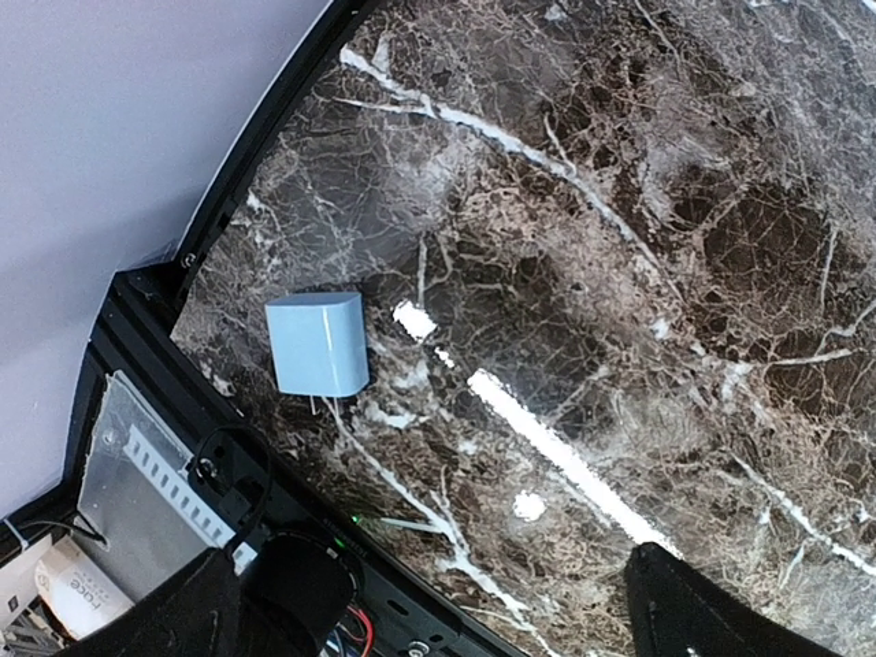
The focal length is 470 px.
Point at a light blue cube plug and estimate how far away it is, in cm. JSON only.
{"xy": [315, 327], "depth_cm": 19.5}
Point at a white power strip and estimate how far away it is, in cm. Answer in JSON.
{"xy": [169, 482], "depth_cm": 29.6}
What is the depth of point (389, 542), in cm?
25.3
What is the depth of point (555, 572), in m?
0.23
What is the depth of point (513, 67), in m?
0.17
